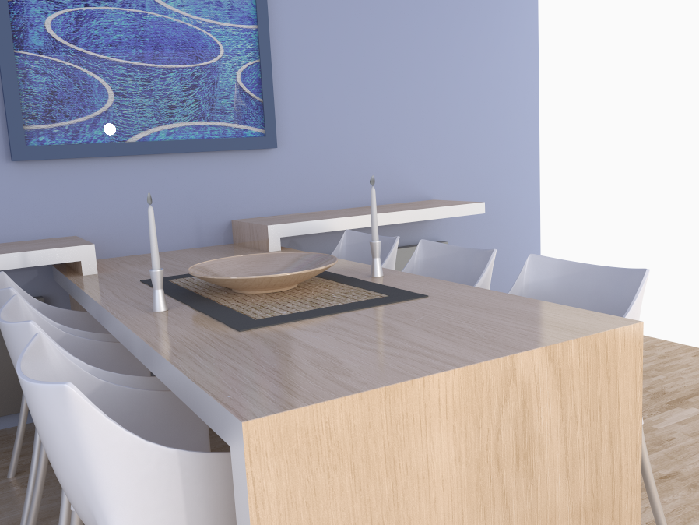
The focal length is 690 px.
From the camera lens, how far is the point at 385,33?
3.89 meters

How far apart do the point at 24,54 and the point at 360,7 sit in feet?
5.80

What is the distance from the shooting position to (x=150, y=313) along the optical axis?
1993mm

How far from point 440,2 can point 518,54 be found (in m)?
0.67

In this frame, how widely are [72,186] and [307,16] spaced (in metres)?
1.50

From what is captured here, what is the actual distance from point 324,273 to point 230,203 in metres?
1.21

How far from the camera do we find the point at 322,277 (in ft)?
7.90

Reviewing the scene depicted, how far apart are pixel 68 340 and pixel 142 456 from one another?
39.9 inches

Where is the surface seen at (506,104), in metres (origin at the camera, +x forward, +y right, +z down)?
(4.40, 0.99, -1.00)

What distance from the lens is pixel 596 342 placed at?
1550mm

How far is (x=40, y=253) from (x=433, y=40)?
2.54m

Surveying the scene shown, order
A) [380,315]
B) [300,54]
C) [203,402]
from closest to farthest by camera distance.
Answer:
[203,402] → [380,315] → [300,54]

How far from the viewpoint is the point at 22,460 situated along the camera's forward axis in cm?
275

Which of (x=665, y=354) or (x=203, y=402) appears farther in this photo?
(x=665, y=354)

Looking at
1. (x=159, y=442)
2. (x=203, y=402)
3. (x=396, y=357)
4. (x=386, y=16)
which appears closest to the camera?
(x=203, y=402)

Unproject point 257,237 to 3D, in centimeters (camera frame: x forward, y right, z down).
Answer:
(328, -44, -12)

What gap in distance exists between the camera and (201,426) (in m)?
1.72

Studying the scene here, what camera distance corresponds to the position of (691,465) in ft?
8.01

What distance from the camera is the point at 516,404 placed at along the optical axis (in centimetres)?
144

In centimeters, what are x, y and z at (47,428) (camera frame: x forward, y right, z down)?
(123, -55, 30)

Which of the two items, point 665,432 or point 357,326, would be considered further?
point 665,432

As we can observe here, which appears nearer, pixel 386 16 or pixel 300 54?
pixel 300 54

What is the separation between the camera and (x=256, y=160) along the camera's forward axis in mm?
3582
